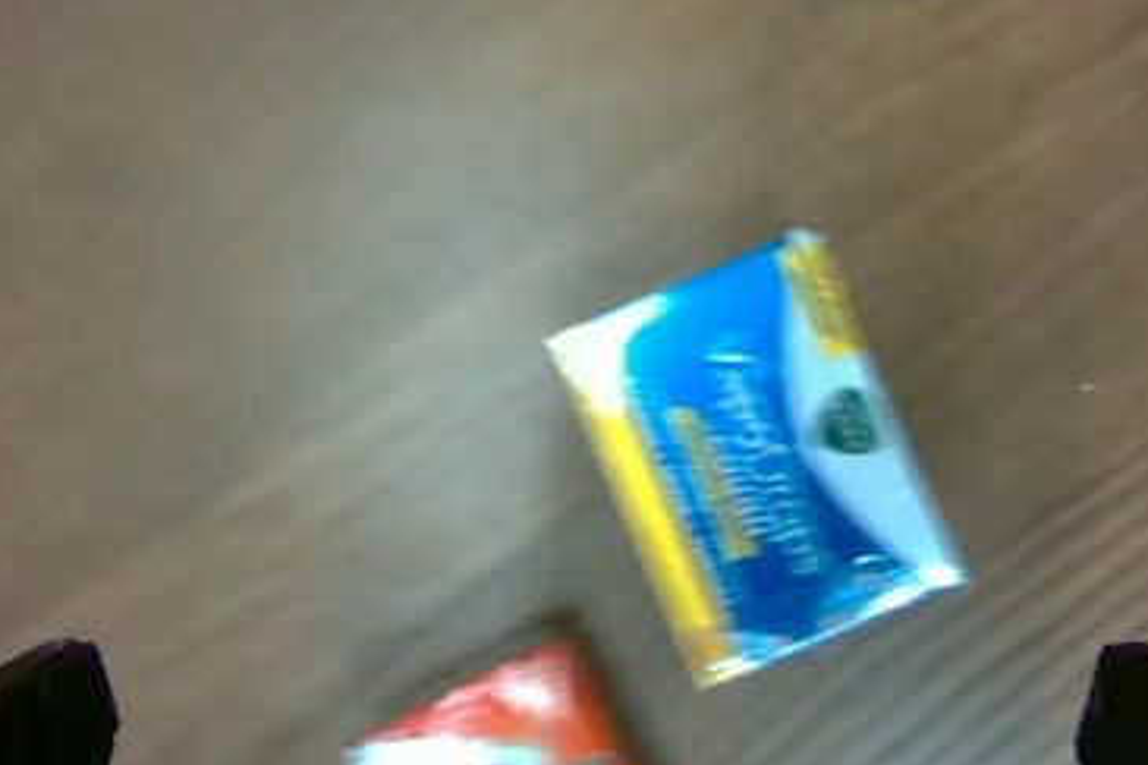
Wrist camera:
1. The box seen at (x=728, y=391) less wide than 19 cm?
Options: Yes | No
Yes
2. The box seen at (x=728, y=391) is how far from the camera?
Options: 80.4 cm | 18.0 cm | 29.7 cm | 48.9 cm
29.7 cm
